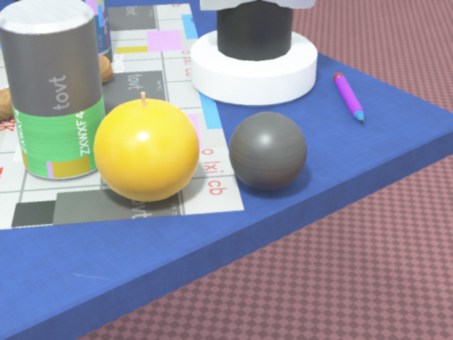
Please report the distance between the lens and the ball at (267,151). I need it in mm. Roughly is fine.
Close to 458 mm.
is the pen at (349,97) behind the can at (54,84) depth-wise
Yes.
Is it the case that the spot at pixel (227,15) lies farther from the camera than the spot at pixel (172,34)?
No.
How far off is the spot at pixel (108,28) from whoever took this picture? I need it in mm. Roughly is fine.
672 mm or so.
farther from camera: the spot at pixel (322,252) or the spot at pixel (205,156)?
The spot at pixel (322,252) is the farther one.
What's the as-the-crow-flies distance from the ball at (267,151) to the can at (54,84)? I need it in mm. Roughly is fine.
Around 153 mm, point to point.
